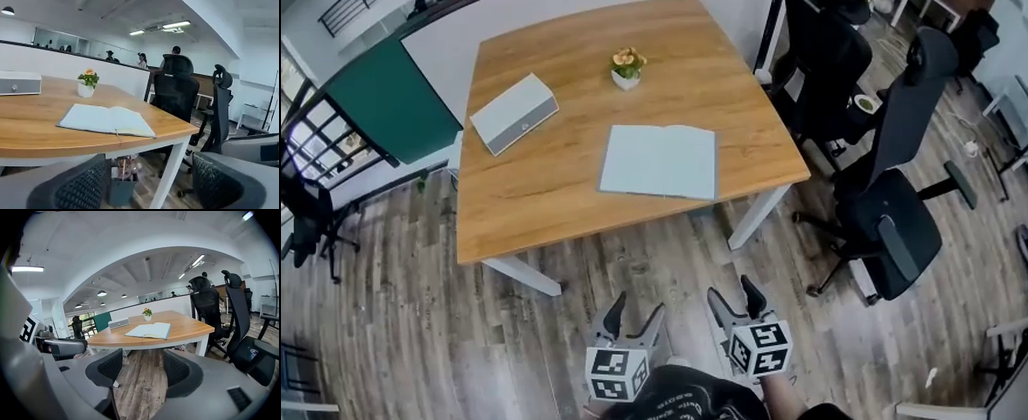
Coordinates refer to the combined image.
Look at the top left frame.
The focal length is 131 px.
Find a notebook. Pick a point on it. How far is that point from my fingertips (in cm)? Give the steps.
Where the fingertips would meet: at (157, 151), depth ≈ 11.0 cm
Notebook: at (107, 121), depth ≈ 42.5 cm
Ahead = object depth - fingertip depth = 42.5 - 11.0 = 31.5 cm
Right of the fingertips ≈ -14.5 cm
Down from the fingertips ≈ 4.8 cm
Straight-line distance = sqrt(ahead^2 + right^2 + down^2) = sqrt(31.5^2 + (-14.5)^2 + 4.8^2) = 35.0 cm
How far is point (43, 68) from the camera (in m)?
0.939
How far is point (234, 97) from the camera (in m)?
3.805
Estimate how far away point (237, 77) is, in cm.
379.7
